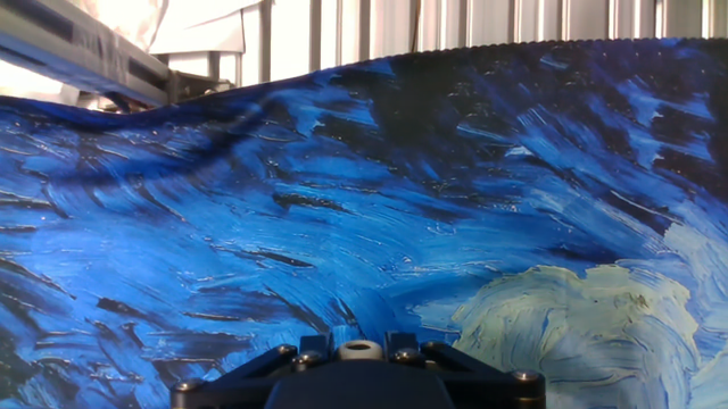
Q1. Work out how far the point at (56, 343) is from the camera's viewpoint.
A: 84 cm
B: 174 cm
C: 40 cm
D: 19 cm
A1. C

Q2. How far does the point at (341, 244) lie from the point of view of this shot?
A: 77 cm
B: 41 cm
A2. B

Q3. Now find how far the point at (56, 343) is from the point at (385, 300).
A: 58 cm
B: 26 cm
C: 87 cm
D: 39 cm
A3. B

